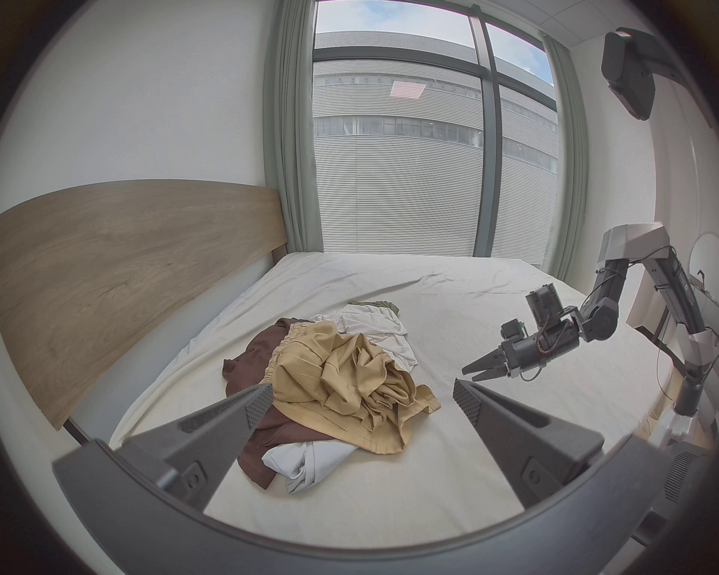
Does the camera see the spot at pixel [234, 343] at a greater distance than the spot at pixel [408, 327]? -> no
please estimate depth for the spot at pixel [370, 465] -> approximately 9.4 in
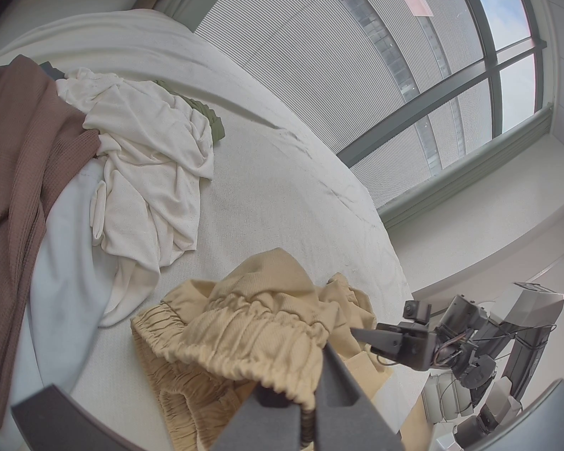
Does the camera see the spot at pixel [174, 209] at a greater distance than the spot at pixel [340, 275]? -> no
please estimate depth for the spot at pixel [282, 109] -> approximately 31.7 in
